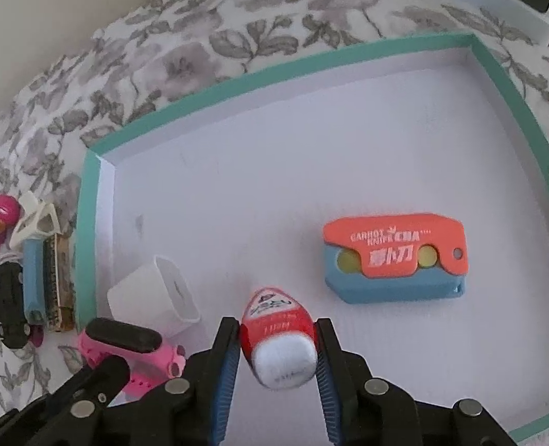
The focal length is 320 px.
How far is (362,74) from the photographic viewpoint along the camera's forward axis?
7.49 inches

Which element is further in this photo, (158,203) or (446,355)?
(158,203)

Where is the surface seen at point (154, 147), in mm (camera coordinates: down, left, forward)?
(-58, 90, 224)

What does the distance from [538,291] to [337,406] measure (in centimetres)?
14.0

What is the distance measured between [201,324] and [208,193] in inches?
3.19

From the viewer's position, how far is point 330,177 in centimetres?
17.9

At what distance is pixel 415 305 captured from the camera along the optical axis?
0.145m

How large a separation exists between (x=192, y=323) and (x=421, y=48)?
22.2 cm

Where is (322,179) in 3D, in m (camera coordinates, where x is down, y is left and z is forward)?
(-0.025, -0.027, 0.180)

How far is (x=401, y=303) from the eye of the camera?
14.7cm

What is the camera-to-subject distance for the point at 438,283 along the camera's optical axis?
0.421 ft

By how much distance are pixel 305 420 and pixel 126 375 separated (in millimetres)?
98

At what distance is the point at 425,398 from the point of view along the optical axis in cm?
13.0

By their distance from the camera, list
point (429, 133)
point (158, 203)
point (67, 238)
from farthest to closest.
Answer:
point (67, 238), point (158, 203), point (429, 133)

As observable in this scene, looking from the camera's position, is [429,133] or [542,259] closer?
[542,259]

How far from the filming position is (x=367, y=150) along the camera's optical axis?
0.178 metres

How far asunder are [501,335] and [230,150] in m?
0.197

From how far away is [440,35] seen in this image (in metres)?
0.159

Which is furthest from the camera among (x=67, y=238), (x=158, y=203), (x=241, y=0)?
(x=241, y=0)

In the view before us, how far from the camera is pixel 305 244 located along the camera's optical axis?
0.562ft

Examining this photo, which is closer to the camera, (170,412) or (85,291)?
(170,412)

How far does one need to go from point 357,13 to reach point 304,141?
141 mm

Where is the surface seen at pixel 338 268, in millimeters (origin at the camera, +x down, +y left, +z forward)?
(21, -30, 143)
